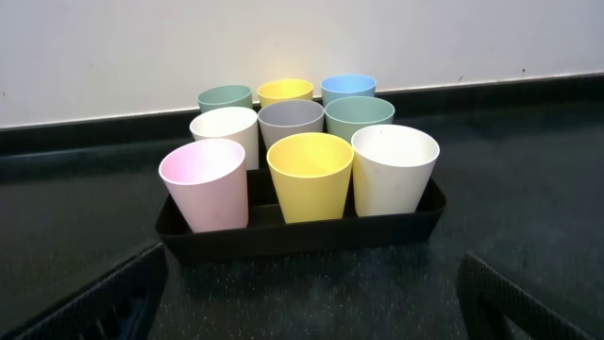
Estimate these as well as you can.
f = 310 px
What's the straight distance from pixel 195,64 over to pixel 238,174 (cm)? 33.4 cm or so.
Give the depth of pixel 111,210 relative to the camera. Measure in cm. Estimated at 39.7 cm.
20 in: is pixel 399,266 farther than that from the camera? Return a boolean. false
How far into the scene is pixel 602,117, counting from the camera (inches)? The camera is 20.5 in from pixel 602,117.
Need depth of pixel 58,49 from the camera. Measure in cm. I'd say 50.6 cm.
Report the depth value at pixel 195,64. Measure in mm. Roughly 533 mm.
